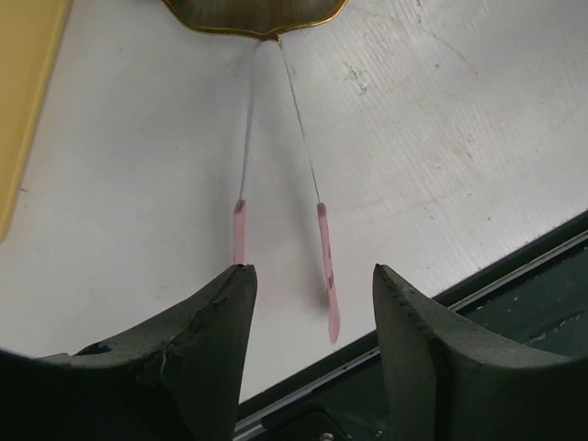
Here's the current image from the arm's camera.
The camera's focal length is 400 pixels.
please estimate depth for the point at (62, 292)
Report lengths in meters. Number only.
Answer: 0.353
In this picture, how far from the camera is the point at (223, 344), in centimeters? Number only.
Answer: 10.7
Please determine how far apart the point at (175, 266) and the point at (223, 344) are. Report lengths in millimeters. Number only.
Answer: 249
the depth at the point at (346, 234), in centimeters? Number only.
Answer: 33.1
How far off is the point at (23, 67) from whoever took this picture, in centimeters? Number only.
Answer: 28.5
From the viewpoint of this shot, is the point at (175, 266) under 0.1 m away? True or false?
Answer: false
